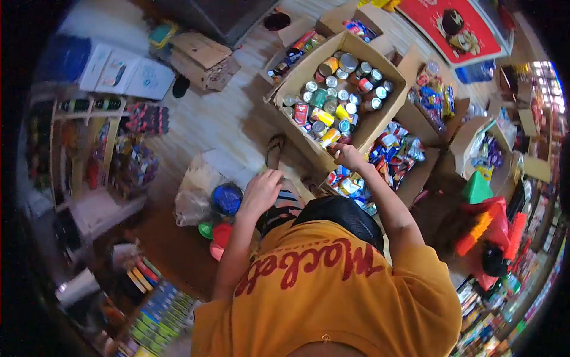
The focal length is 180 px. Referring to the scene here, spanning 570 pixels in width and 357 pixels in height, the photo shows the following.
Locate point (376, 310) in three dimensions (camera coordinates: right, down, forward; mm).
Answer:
(92, 150, 149)

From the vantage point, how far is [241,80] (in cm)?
111.2

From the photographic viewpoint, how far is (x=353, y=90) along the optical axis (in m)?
0.79

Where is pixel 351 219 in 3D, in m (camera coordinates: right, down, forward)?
(0.119, 0.089, 0.368)

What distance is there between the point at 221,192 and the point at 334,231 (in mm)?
722

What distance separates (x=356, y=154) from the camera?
0.48 metres

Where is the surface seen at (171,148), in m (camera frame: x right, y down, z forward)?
(-0.967, -0.225, 1.173)

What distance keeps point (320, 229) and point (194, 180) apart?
2.665 feet

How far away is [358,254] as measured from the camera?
0.788ft

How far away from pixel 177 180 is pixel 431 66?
192.4 centimetres

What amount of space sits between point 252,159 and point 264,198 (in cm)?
83.2

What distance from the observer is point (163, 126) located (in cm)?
112.1

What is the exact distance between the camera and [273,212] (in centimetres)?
61.9

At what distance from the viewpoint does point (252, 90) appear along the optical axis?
1131mm

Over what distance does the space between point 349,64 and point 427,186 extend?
0.80 metres

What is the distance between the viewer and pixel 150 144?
3.667ft

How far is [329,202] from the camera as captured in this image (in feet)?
1.38
